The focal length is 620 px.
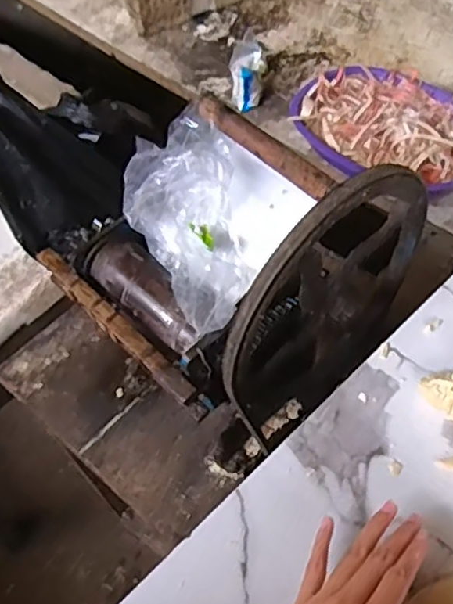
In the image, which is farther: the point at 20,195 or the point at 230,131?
the point at 20,195

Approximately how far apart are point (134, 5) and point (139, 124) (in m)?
0.41

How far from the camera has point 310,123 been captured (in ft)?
3.12

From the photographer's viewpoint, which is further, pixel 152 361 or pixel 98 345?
pixel 98 345

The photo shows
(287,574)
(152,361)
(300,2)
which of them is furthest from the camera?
(300,2)

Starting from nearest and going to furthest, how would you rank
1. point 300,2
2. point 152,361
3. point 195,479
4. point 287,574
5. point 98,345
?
point 287,574 < point 152,361 < point 195,479 < point 98,345 < point 300,2

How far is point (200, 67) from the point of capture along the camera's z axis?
116.1 cm

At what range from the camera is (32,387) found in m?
0.81

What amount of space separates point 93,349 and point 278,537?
45.6 cm

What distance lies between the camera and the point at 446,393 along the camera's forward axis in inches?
19.26

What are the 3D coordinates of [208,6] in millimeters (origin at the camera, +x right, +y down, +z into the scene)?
(-32, -570, 1246)

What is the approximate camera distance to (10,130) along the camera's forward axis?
0.85 metres

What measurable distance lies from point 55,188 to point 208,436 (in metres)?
0.41

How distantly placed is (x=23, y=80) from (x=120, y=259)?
0.79 meters

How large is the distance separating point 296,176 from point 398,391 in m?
0.20

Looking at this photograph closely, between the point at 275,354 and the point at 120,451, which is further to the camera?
the point at 120,451

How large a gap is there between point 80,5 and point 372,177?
1.02 meters

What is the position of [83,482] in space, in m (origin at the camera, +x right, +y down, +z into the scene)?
(-0.308, 0.392, 1.340)

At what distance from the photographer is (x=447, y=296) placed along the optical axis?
22.25 inches

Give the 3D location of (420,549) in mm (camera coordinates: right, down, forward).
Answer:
(130, 166, 401)

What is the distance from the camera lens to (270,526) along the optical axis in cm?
45.6

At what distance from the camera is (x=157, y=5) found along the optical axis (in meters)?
1.19

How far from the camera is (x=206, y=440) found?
2.422 feet
